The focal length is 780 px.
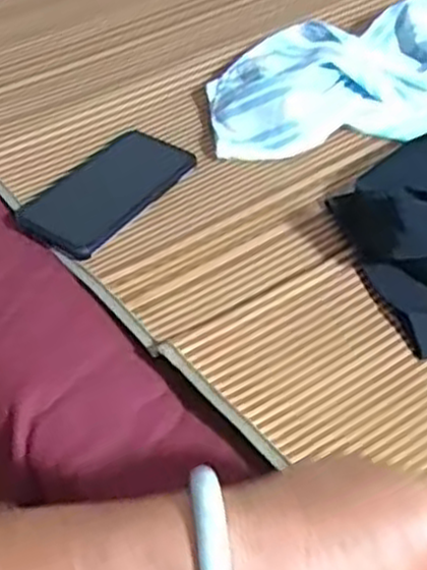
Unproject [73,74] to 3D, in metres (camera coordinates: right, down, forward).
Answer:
(-0.149, -0.222, 0.809)

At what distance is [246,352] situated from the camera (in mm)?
552

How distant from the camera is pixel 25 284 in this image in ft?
1.970

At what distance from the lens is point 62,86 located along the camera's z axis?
2.607ft

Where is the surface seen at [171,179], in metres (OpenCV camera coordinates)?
(-0.037, -0.091, 0.671)

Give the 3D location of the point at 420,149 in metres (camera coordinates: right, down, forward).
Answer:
(0.168, -0.112, 0.657)

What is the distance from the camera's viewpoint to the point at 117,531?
34.5 cm

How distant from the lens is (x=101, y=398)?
53.0cm

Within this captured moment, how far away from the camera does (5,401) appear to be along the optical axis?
20.89 inches

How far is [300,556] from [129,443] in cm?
20.6

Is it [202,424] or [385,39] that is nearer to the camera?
[202,424]

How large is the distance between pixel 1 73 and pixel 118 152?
20.7 cm

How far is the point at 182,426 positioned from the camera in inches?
20.38

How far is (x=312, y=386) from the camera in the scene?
54.1 centimetres

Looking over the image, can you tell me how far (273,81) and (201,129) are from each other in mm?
80

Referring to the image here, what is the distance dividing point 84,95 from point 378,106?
0.950ft

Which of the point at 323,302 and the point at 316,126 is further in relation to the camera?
the point at 316,126

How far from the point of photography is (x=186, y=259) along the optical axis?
1.990 ft

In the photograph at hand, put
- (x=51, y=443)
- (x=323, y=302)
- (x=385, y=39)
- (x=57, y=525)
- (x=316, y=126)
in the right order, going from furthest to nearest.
(x=385, y=39), (x=316, y=126), (x=323, y=302), (x=51, y=443), (x=57, y=525)

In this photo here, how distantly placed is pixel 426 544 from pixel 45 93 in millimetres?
599

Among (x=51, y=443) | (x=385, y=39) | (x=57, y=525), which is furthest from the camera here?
(x=385, y=39)

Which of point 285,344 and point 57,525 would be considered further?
point 285,344

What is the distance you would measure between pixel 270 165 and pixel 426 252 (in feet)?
0.617
